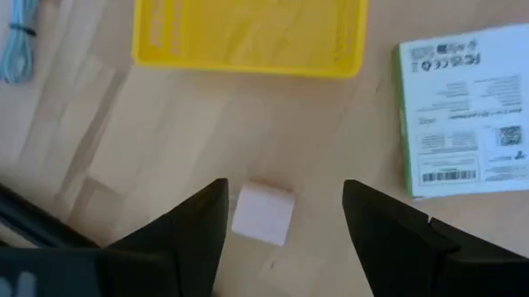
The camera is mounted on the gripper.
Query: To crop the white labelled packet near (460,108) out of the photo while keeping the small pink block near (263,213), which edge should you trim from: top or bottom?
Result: top
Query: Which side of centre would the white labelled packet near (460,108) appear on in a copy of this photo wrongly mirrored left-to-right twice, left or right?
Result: right
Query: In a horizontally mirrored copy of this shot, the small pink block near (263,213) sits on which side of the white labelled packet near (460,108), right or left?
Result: right
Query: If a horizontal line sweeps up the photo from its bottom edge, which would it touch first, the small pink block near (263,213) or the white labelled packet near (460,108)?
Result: the small pink block
